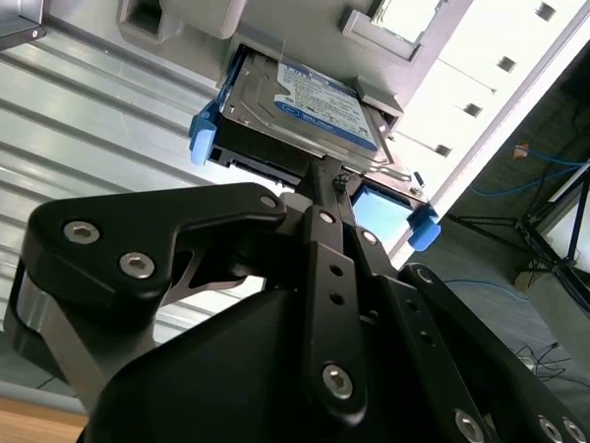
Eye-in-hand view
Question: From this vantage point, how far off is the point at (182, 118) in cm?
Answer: 31.3 centimetres or so.

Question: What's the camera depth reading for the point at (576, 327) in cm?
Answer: Somewhere near 122.4 centimetres.

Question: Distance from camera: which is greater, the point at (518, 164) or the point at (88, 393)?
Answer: The point at (518, 164) is farther.

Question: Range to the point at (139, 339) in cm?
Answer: The point at (139, 339) sits about 7.2 centimetres away.

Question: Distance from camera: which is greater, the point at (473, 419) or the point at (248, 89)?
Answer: The point at (248, 89) is deeper.

